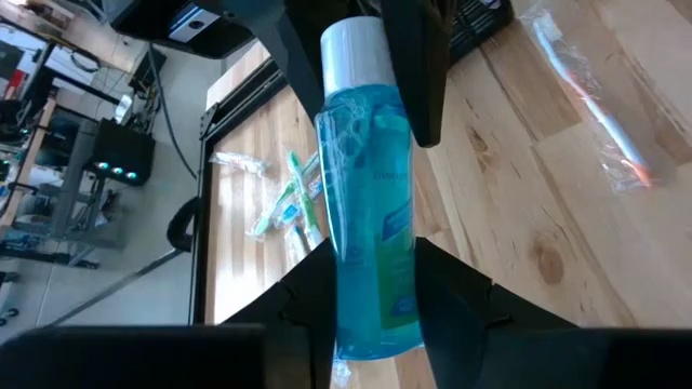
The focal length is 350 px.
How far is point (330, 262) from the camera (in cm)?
8.7
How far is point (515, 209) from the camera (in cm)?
29.5
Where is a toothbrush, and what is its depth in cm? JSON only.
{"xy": [546, 28], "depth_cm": 32.6}
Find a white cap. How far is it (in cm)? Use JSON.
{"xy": [357, 61], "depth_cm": 9.4}
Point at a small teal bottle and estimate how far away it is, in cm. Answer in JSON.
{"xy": [361, 122], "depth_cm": 8.9}
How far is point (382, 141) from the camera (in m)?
0.088
